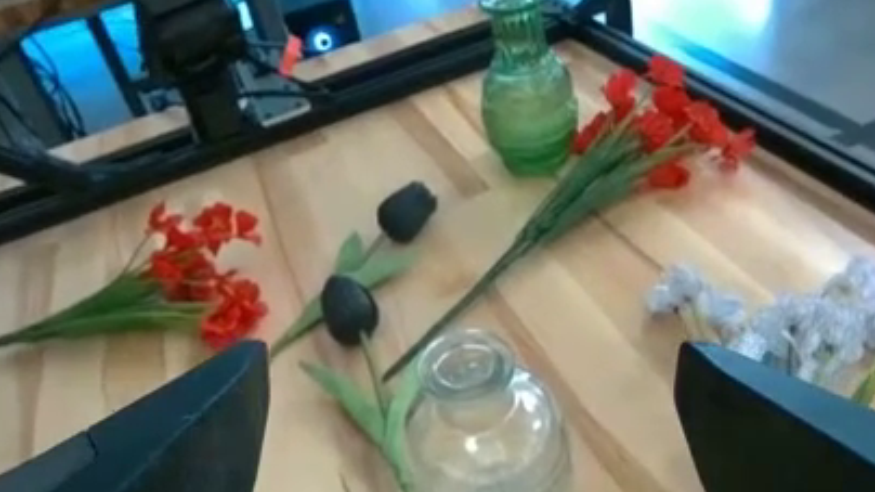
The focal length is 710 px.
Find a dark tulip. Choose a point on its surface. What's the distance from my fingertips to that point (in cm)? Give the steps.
Where the fingertips would meet: pixel (492, 379), depth ≈ 10.9 cm
Dark tulip: pixel (410, 206), depth ≈ 50.7 cm
Ahead = object depth − fingertip depth = 50.7 − 10.9 = 39.8 cm
Right of the fingertips ≈ -2.0 cm
Down from the fingertips ≈ -5.6 cm
Distance = √(ahead² + right² + down²) = √(39.8² + (-2.0)² + (-5.6)²) = 40.2 cm
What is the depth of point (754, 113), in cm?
52.2
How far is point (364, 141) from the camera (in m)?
0.650
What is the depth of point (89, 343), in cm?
50.2
